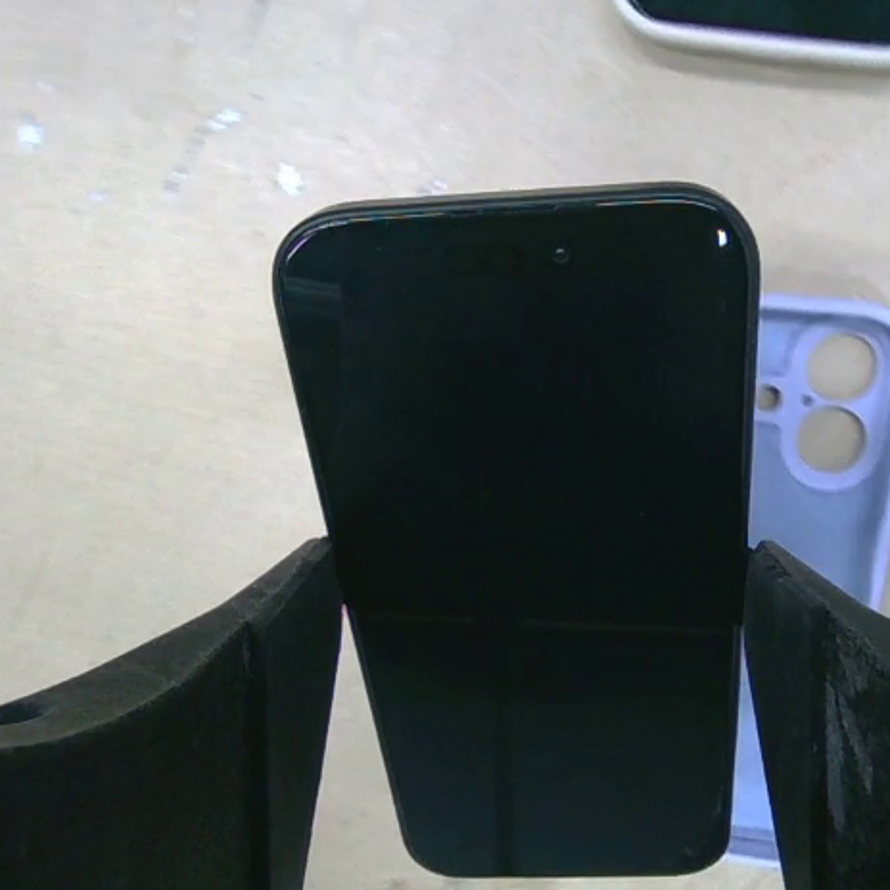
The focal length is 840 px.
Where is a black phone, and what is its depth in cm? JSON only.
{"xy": [518, 327], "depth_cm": 12.4}
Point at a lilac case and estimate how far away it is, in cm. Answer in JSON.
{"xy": [823, 513], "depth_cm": 20.9}
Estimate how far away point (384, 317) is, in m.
0.125
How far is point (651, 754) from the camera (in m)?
0.162
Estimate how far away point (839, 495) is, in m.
0.207
